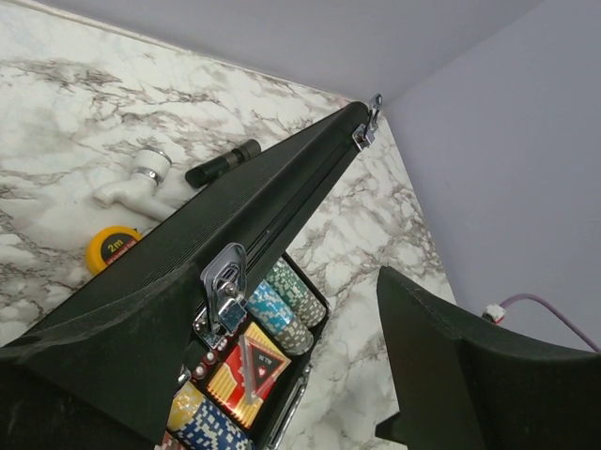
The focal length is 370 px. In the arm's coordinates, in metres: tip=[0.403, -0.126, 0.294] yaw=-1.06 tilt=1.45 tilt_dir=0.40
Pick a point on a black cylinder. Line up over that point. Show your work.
Black cylinder: pixel (203, 173)
Going straight down, the gripper lands at: (239, 297)
Error right in the picture ≈ 0.060 m, ignoring height (the point only appears left of the landing spot because of the viewpoint)
Error up in the picture ≈ 0.231 m
Picture right, in the arm's axes = (cos(yaw), sin(yaw)) = (cos(-1.06), sin(-1.06)) = (0.489, -0.872)
Picture up, in the arm's axes = (-sin(yaw), cos(yaw)) = (0.872, 0.489)
Move = error right × picture right + error up × picture up = 0.060 × (0.489, -0.872) + 0.231 × (0.872, 0.489) = (0.231, 0.061) m
New position = tip + move = (0.403, -0.126) + (0.231, 0.061) = (0.634, -0.065) m
Length of the move = √(0.231² + 0.061²) = 0.239 m
Lined up already (within 0.02 m)? 0.239 ≥ 0.02, so no
